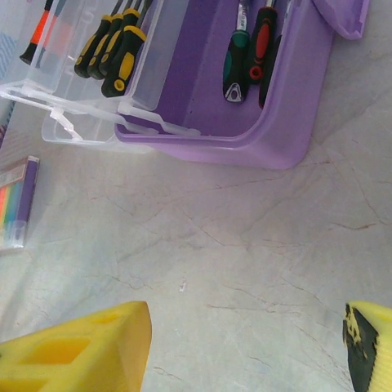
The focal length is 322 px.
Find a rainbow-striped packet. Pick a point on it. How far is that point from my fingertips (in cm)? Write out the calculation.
Where the fingertips would meet: at (246, 318), depth ≈ 9.3 cm
Rainbow-striped packet: at (12, 204), depth ≈ 46.8 cm
Forward = object depth - fingertip depth = 46.8 - 9.3 = 37.5 cm
Right of the fingertips ≈ -33.9 cm
Down from the fingertips ≈ -2.4 cm
Straight-line distance = sqrt(forward^2 + right^2 + down^2) = sqrt(37.5^2 + (-33.9)^2 + (-2.4)^2) = 50.6 cm
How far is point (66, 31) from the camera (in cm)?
28.8
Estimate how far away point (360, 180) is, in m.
0.22
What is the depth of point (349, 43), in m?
0.24
